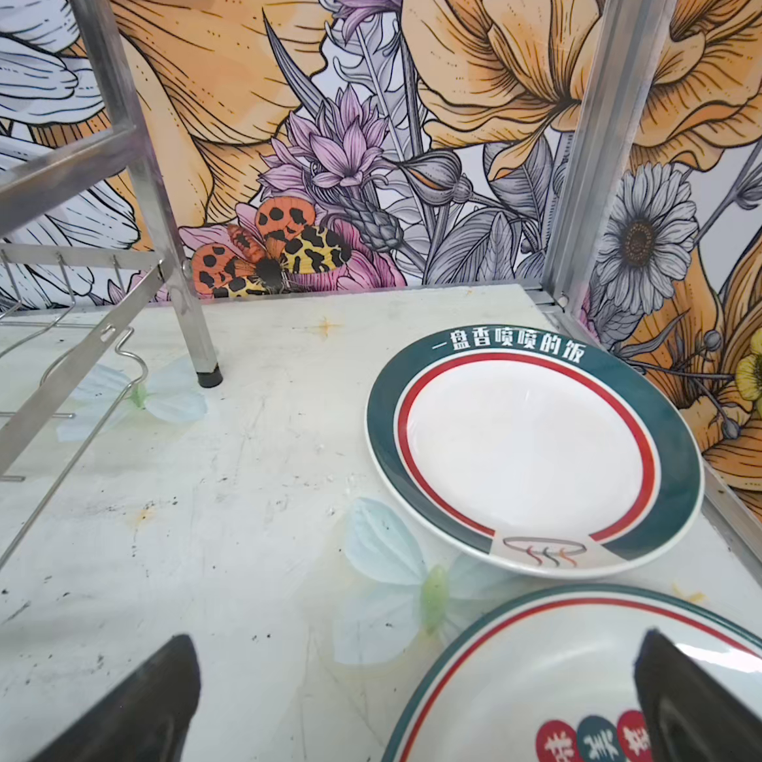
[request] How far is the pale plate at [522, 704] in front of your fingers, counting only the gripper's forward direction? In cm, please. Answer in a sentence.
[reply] In the gripper's forward direction, the gap from the tips to the pale plate at [522, 704] measures 5.1 centimetres.
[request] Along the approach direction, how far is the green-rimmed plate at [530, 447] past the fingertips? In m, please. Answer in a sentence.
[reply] The approach-axis offset between the TCP and the green-rimmed plate at [530, 447] is 0.183 metres.
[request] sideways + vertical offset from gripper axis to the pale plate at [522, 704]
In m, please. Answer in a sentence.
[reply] It's 0.043 metres to the right and 0.101 metres down in the gripper's frame.
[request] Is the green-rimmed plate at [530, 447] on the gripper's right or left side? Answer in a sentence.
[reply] With respect to the fingers, the green-rimmed plate at [530, 447] is located on the right.
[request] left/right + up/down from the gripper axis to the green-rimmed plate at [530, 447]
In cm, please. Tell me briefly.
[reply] Move 7.2 centimetres to the right and 6.6 centimetres down.
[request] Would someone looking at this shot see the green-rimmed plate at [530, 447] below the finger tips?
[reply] No.
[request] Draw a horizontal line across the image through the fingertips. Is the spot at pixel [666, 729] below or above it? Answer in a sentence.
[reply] In the image, the spot at pixel [666, 729] is below the fingertips.
